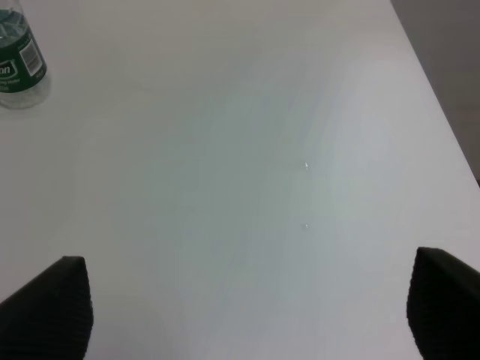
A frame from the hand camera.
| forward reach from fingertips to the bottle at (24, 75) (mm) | 341 |
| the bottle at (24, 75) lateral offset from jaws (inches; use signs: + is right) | -8.1 |
